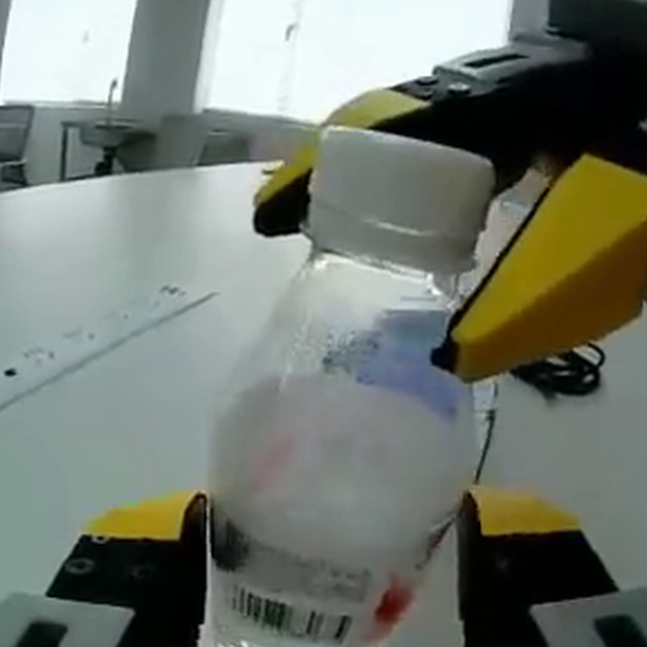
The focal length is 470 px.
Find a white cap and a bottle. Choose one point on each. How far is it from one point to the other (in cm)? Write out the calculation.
White cap: pixel (392, 198), depth ≈ 6.9 cm
Bottle: pixel (331, 472), depth ≈ 7.3 cm
Difference in the image plane ≈ 4.4 cm
Depth difference = 7.3 - 6.9 = 0.4 cm
Total distance = √(difference in the image plane² + depth difference²) = √(4.4² + 0.4²) = 4.4 cm
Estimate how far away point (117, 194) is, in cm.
84.0
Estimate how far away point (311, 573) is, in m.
0.078
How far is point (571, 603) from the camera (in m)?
0.057
